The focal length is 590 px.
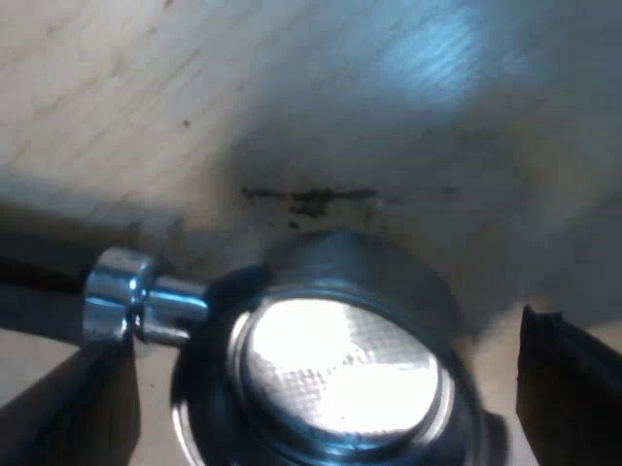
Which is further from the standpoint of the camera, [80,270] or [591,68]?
[80,270]

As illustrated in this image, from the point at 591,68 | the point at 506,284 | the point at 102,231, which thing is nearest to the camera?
the point at 591,68

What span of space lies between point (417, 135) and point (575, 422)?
0.064m

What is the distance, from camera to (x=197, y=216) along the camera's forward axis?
14.8 centimetres

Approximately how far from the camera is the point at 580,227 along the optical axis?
12.2 centimetres

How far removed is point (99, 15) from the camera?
0.135 m

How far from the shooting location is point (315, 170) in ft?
0.440

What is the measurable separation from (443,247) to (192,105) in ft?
0.215

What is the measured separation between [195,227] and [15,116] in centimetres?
5.4

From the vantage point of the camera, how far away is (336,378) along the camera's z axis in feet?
0.421

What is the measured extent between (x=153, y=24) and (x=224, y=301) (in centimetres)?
6.3

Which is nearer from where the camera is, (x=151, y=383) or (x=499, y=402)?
(x=499, y=402)

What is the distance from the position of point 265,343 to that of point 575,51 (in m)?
0.084

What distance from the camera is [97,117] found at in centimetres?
14.5

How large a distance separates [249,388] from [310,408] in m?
0.015

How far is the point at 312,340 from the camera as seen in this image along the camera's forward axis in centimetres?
12.6

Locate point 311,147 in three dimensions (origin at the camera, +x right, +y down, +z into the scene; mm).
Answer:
(-2, -22, 132)

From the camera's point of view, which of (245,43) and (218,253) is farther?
(218,253)

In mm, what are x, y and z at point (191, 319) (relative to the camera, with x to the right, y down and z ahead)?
(-29, 18, 136)

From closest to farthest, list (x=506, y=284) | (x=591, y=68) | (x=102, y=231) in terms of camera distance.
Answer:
(x=591, y=68)
(x=506, y=284)
(x=102, y=231)

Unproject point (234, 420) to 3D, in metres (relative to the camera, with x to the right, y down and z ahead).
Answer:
(-0.018, 0.037, 0.125)

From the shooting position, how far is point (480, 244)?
0.130 m

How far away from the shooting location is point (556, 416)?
0.092 meters
